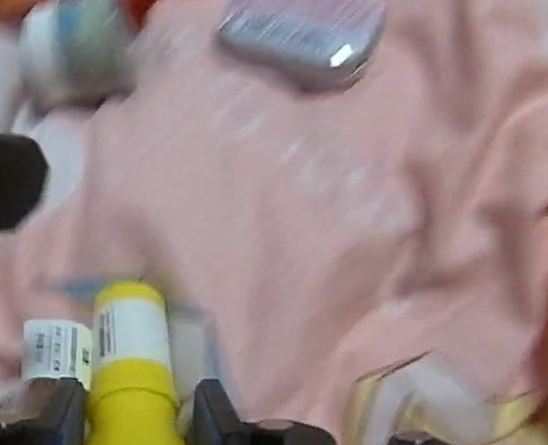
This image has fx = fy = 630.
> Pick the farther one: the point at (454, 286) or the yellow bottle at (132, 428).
the point at (454, 286)
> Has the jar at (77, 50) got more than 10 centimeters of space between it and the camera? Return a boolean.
true
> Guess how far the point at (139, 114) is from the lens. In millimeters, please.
222 millimeters
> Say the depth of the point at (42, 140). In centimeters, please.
22 centimeters
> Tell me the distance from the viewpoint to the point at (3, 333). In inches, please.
7 inches
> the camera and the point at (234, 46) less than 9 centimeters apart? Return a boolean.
false
